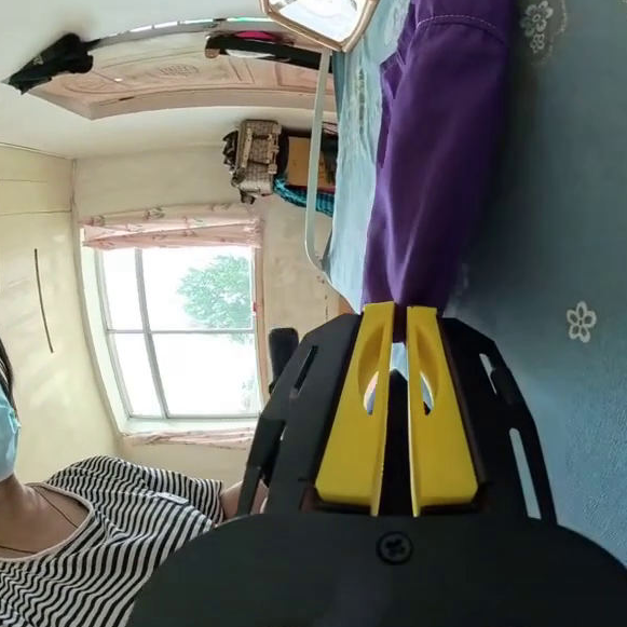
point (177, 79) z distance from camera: 1.31m
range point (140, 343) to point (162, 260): 1.00m
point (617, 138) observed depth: 0.08m
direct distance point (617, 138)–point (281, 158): 2.24m
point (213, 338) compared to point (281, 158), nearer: point (281, 158)
